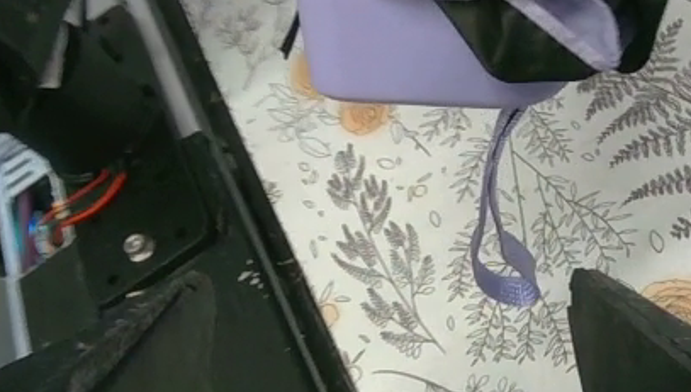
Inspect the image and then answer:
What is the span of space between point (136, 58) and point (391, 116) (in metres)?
0.175

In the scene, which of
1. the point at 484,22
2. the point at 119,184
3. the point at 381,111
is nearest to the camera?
the point at 484,22

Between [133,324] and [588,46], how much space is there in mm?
82

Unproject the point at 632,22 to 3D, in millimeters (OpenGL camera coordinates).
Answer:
(46, 28, -116)

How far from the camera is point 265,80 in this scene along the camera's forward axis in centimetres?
39.4

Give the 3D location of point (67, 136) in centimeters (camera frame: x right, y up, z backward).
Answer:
(-13.4, 2.9, -36.4)

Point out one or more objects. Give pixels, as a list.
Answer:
- lavender handle (488,199)

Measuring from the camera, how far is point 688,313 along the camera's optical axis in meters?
0.253

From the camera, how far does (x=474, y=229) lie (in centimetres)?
29.5

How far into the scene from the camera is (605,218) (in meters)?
0.281

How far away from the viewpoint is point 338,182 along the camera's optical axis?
1.124ft

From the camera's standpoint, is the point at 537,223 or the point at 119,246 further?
the point at 119,246

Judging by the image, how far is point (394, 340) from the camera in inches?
11.58

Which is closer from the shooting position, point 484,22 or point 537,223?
point 484,22

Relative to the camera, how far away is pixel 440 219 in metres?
0.311

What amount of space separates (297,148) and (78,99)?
105 mm

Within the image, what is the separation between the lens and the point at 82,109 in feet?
1.180
